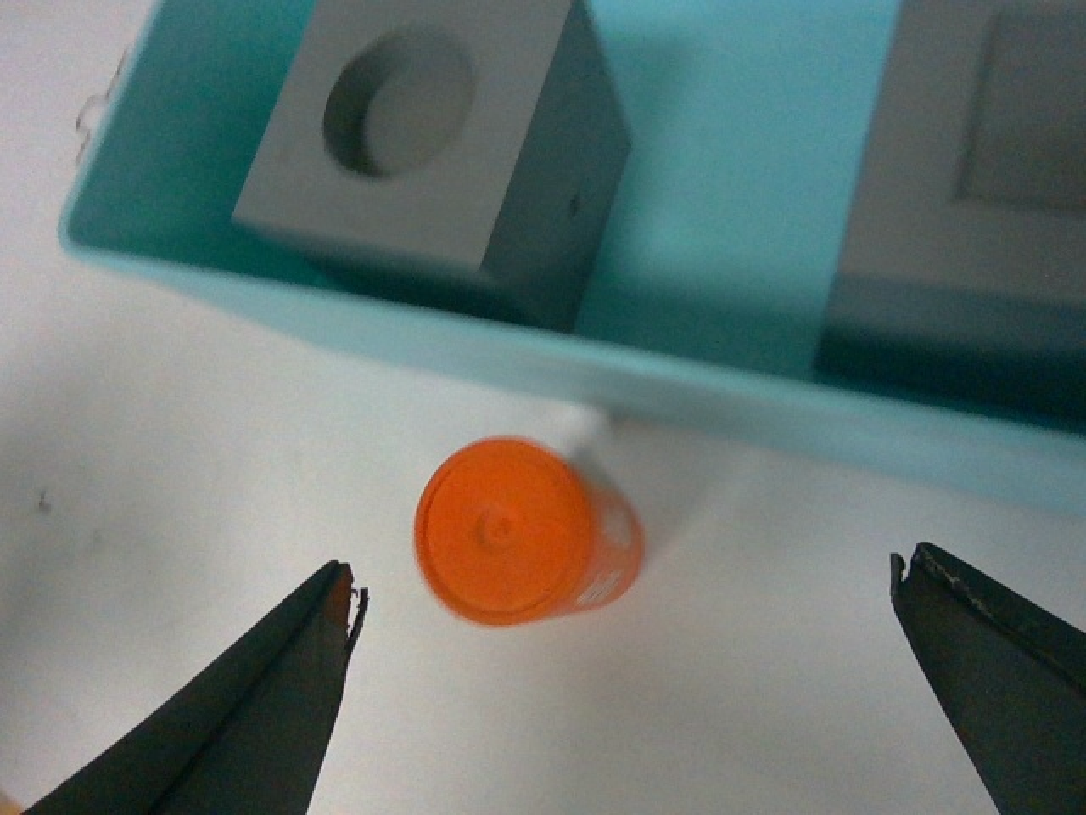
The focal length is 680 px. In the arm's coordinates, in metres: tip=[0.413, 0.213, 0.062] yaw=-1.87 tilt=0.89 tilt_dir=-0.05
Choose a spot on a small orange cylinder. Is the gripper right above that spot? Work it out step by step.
Small orange cylinder: at (521, 542)
Spot straight below the gripper: (686, 612)
Gap right in the picture ≈ -0.031 m
Gap up in the picture ≈ 0.013 m
Picture right, in the arm's axes = (cos(yaw), sin(yaw)) = (cos(-1.87), sin(-1.87)) = (-0.295, -0.956)
Picture up, in the arm's axes = (-sin(yaw), cos(yaw)) = (0.956, -0.295)
Move = gap right × picture right + gap up × picture up = -0.031 × (-0.295, -0.956) + 0.013 × (0.956, -0.295) = (0.022, 0.026) m
New position = tip + move = (0.413, 0.213) + (0.022, 0.026) = (0.435, 0.239) m
Distance to move = √(0.022² + 0.026²) = 0.034 m
Lined up (within 0.02 m)? 0.034 ≥ 0.02, so no
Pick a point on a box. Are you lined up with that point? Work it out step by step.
Box: at (749, 94)
Spot straight below the gripper: (686, 612)
Gap right in the picture ≈ 0.037 m
Gap up in the picture ≈ 0.192 m
Picture right, in the arm's axes = (cos(yaw), sin(yaw)) = (cos(-1.87), sin(-1.87)) = (-0.295, -0.956)
Picture up, in the arm's axes = (-sin(yaw), cos(yaw)) = (0.956, -0.295)
Move = gap right × picture right + gap up × picture up = 0.037 × (-0.295, -0.956) + 0.192 × (0.956, -0.295) = (0.173, -0.092) m
New position = tip + move = (0.413, 0.213) + (0.173, -0.092) = (0.586, 0.121) m
Distance to move = √(0.173² + (-0.092)²) = 0.196 m
Lined up (within 0.02 m)? 0.196 ≥ 0.02, so no
